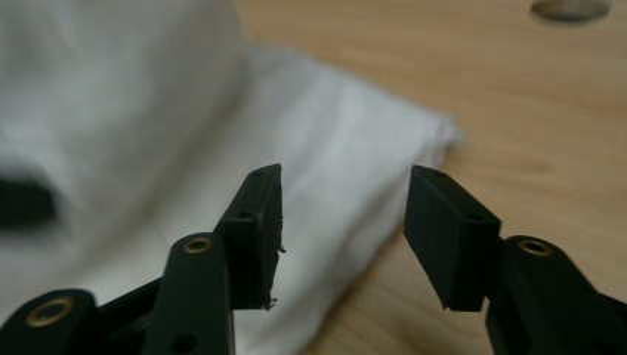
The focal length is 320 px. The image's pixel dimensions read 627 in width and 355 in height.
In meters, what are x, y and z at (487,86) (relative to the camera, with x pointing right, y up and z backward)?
(0.115, 0.060, -0.211)

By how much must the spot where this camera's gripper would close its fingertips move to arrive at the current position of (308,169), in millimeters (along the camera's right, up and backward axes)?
(-12, 11, -80)

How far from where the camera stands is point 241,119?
23.1 centimetres

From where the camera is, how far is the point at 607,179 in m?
0.153

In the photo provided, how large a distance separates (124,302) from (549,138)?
0.206 metres

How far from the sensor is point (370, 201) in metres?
0.170

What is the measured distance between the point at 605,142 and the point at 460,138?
2.73 inches

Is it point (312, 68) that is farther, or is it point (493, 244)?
point (312, 68)

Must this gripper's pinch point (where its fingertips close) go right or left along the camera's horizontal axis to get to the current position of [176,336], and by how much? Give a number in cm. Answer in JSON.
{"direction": "left", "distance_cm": 2.9}

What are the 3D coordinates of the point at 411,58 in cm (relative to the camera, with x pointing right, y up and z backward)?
(7.6, 9.1, -24.6)

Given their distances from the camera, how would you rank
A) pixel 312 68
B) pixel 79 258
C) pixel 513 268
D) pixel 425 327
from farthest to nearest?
pixel 312 68 → pixel 79 258 → pixel 425 327 → pixel 513 268

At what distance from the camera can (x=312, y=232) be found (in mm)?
164

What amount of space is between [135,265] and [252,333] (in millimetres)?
83

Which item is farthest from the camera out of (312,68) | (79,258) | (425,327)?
(312,68)

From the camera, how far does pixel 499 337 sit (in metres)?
0.064

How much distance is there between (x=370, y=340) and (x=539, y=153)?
13.2 centimetres

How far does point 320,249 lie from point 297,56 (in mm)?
181

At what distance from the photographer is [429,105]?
0.210 meters

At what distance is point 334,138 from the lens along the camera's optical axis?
20.4 cm

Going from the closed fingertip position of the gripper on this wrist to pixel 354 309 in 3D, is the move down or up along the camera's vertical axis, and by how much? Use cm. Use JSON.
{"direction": "down", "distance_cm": 5.2}

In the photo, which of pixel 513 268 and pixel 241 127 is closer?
pixel 513 268

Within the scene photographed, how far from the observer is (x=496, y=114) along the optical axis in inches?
7.61

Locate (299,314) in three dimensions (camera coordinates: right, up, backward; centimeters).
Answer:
(-0.6, -6.0, -14.1)

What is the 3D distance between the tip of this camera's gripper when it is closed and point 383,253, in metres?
0.057

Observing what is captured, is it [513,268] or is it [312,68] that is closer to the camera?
[513,268]

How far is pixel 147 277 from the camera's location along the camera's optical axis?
170mm

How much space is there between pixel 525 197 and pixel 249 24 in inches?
12.04
